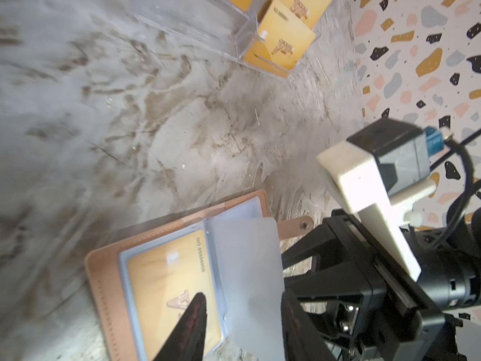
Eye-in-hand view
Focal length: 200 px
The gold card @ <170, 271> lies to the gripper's left.
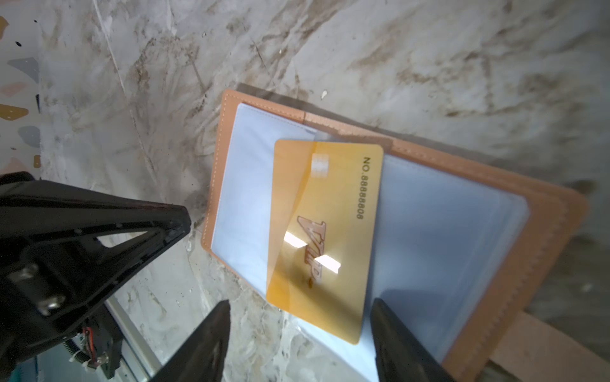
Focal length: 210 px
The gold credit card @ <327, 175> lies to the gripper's right.
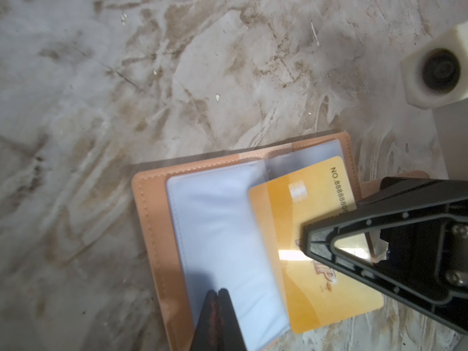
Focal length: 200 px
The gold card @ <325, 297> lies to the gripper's right.
